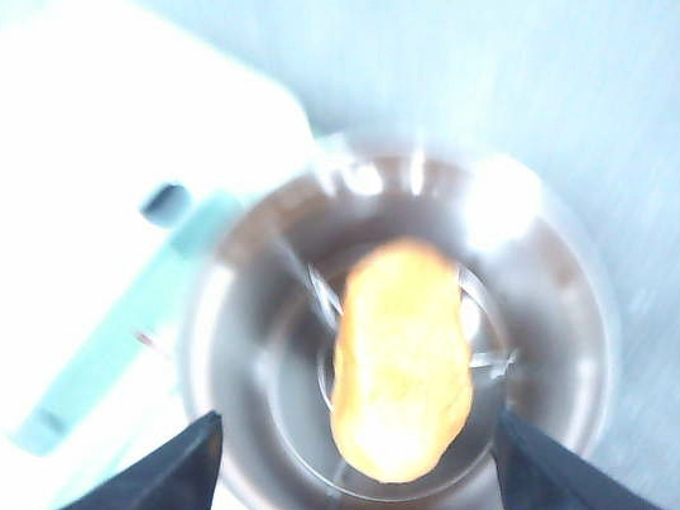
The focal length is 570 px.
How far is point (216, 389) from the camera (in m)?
0.217
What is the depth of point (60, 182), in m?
0.282
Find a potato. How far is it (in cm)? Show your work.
Position in the image: (402, 381)
Edge pixels: (334, 357), (467, 365)
Size in pixels = sqrt((467 - 334)^2 + (365 - 357)^2) = 133 px
Actual size: about 4.9 cm
Depth = focal length * actual size / size in pixels = 570 * 4.9 / 133 = 21.0 cm
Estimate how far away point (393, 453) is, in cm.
18.8
